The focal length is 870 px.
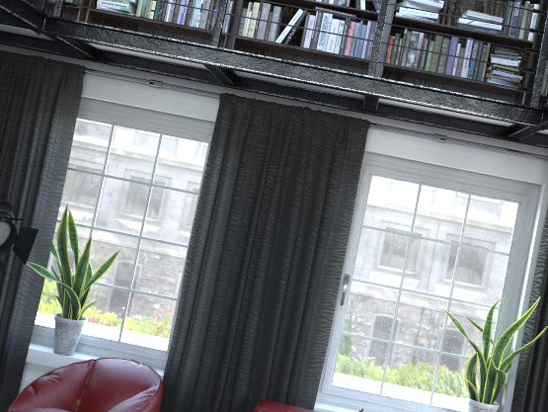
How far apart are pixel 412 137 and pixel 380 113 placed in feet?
0.83

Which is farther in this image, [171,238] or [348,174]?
[171,238]

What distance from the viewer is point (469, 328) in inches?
216

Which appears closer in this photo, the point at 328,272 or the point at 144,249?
the point at 328,272

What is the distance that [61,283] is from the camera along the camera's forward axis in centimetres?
537

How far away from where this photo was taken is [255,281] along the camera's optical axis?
5.33 m

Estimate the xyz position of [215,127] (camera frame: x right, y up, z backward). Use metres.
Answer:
(-0.36, 0.48, -5.42)

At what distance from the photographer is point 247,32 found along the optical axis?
17.1ft

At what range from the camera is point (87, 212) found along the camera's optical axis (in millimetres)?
5716

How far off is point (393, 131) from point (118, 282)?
199cm

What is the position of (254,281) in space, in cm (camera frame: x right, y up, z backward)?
(-12, -45, -534)

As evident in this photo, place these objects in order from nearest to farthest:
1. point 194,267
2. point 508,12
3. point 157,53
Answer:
point 157,53, point 508,12, point 194,267

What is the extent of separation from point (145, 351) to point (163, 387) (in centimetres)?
31

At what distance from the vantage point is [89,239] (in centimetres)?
524

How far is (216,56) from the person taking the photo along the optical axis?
4561mm

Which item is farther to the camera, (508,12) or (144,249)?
(144,249)

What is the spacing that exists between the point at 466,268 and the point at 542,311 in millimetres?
539

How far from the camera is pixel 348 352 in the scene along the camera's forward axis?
5.56 meters

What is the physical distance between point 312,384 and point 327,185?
1210 mm

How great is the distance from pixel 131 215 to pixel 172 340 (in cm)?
84

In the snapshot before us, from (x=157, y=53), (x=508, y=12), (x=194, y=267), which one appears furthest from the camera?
(x=194, y=267)

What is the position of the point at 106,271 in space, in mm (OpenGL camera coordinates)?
(-1041, -402, -5545)

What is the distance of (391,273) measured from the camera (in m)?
5.53
